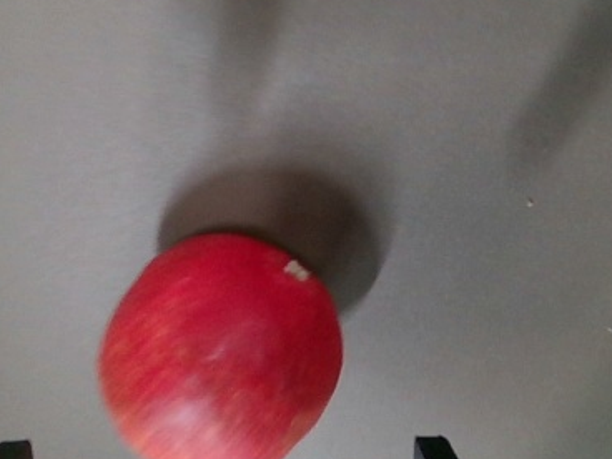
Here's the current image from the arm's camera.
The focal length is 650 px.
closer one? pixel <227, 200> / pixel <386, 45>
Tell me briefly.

That would be pixel <386, 45>.

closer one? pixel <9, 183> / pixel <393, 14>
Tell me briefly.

That would be pixel <393, 14>.

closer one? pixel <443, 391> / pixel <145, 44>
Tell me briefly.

That would be pixel <145, 44>.

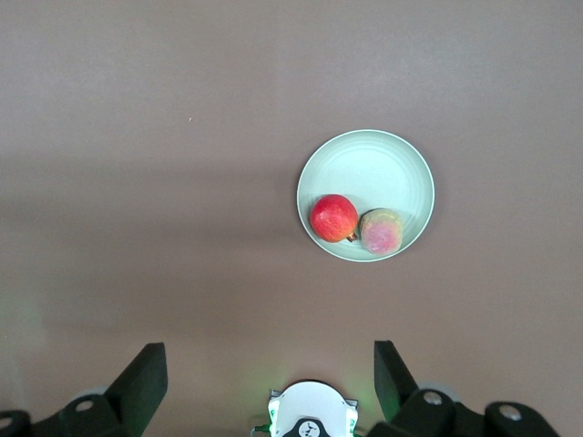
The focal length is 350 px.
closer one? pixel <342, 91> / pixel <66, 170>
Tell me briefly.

That would be pixel <342, 91>.

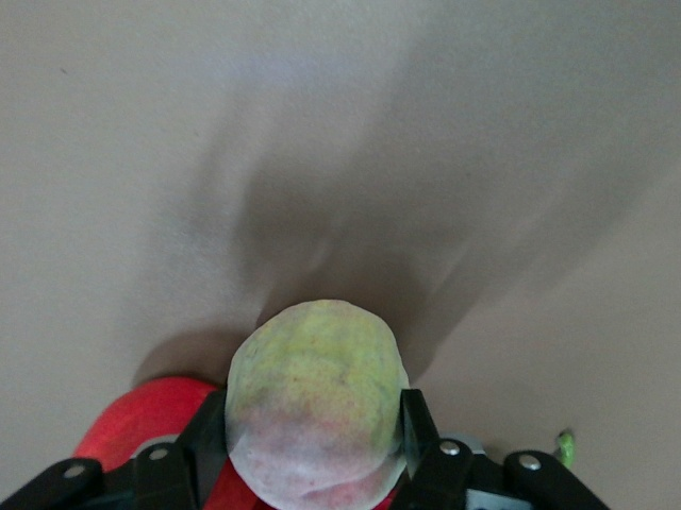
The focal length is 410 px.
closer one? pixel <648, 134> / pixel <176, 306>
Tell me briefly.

That would be pixel <648, 134>.

